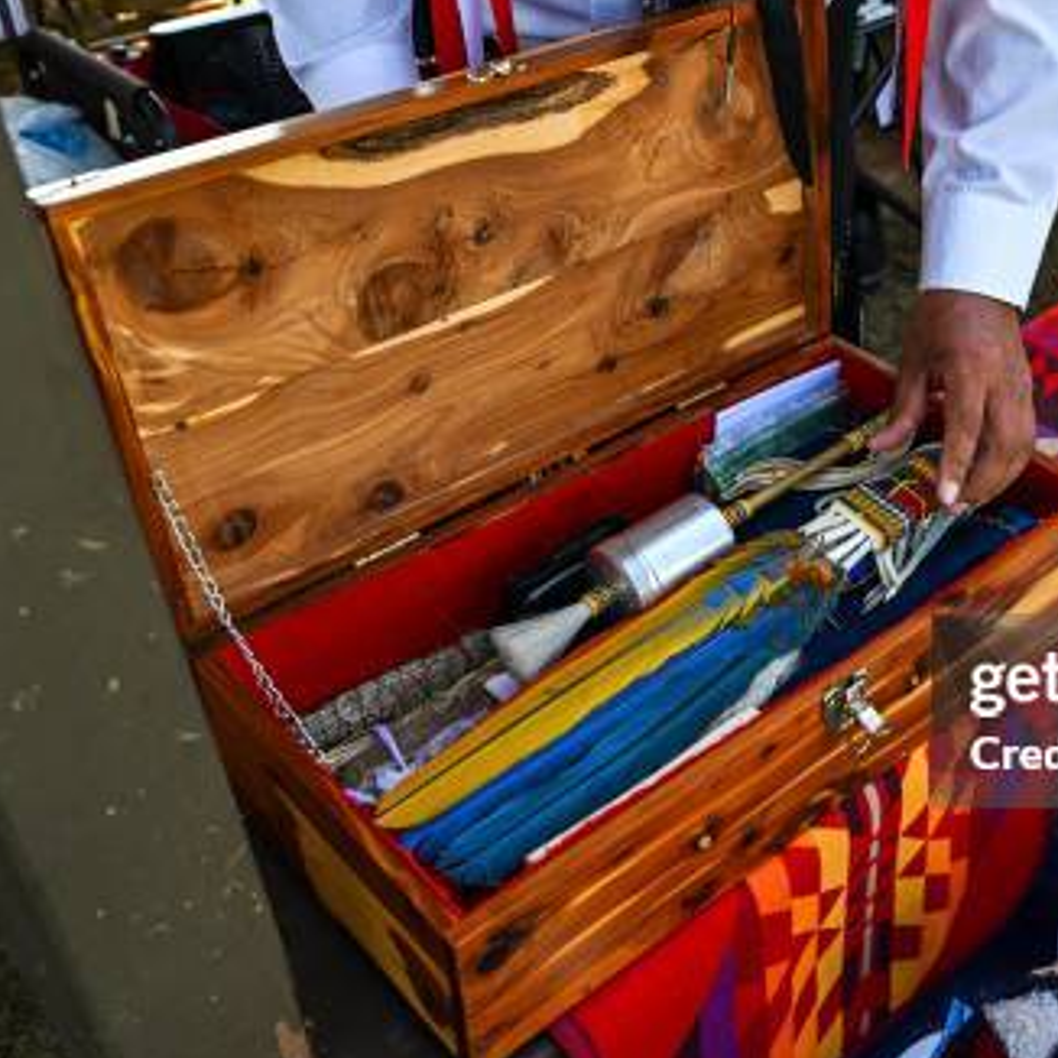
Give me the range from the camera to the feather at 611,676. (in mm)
1228 mm from the camera.

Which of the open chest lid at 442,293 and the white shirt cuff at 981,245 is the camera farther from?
Farther: the white shirt cuff

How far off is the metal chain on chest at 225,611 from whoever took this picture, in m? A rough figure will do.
Roughly 1.19 m from the viewpoint.

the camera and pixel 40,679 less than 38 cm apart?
Nope

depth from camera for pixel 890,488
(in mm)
It's about 1360 mm away.

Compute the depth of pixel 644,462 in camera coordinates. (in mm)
About 1421 mm from the camera.

